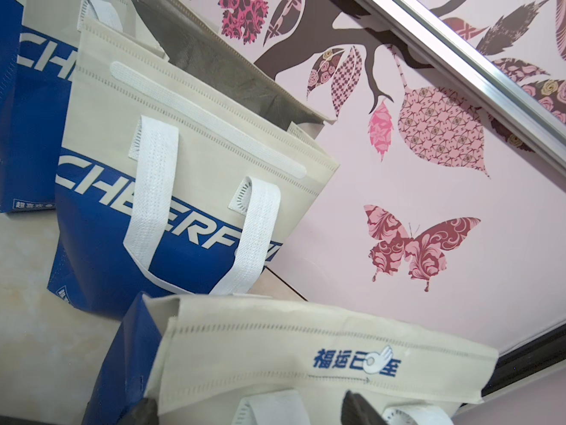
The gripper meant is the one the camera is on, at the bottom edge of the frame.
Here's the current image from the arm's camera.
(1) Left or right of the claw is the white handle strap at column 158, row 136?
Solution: Left.
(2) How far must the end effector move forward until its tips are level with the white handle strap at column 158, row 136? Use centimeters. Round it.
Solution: Approximately 15 cm.
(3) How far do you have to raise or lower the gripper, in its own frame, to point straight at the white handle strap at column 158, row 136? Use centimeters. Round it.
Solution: 6 cm up.
